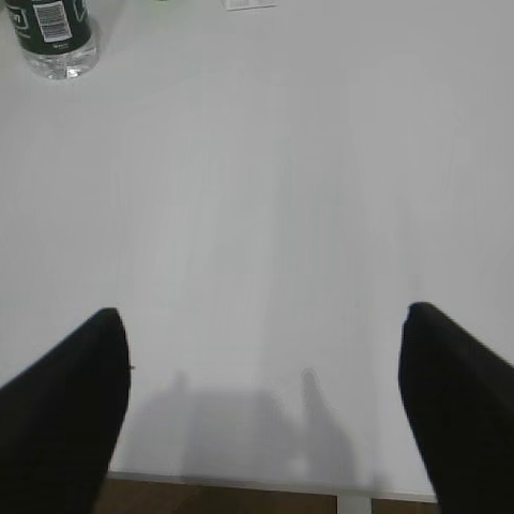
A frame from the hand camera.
Prompt: Need to know: does aligning with the bottle seen at <54, 34> require a leftward move of the jaws?
Response: Yes.

Prompt: Check the wrist cam and decide if the hand goes up or down to aim at the bottle seen at <54, 34>.
Response: Up.

Prompt: Forward gap along the tool axis between gripper tips and the bottle seen at <54, 34>?
Response: 0.323 meters.

